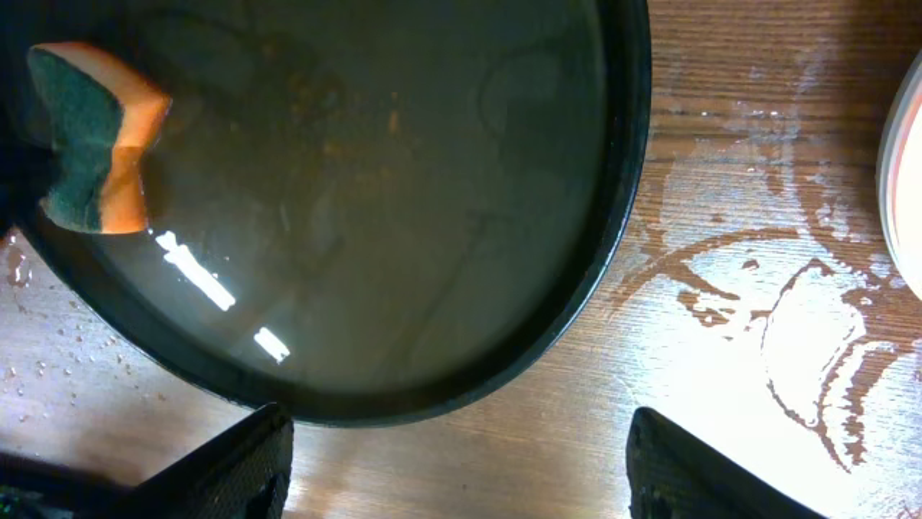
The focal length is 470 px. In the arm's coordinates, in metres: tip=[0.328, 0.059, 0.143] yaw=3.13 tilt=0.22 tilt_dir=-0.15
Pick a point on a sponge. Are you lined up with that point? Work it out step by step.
Sponge: at (107, 107)
Spot straight below the gripper: (524, 213)
Error right in the picture ≈ -0.206 m
Error up in the picture ≈ 0.048 m
Picture right, in the arm's axes = (cos(yaw), sin(yaw)) = (cos(3.13), sin(3.13)) = (-1.000, 0.012)
Picture up, in the arm's axes = (-sin(yaw), cos(yaw)) = (-0.012, -1.000)
Move = error right × picture right + error up × picture up = -0.206 × (-1.000, 0.012) + 0.048 × (-0.012, -1.000) = (0.205, -0.050) m
Goal = tip + move = (0.328, 0.059) + (0.205, -0.050) = (0.533, 0.009) m
Distance to move = √(0.205² + (-0.050)²) = 0.211 m
Lined up (within 0.02 m)? 0.211 ≥ 0.02, so no
